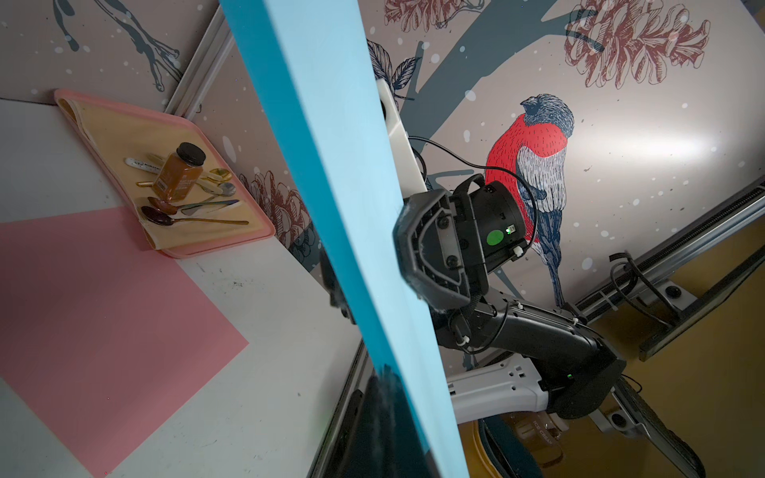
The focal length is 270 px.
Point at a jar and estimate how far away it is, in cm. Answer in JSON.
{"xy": [181, 170], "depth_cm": 47.7}
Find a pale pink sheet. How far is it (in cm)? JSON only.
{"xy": [118, 339], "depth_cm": 33.0}
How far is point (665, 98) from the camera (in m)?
0.508
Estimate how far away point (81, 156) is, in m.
0.446
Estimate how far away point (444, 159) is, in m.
0.617
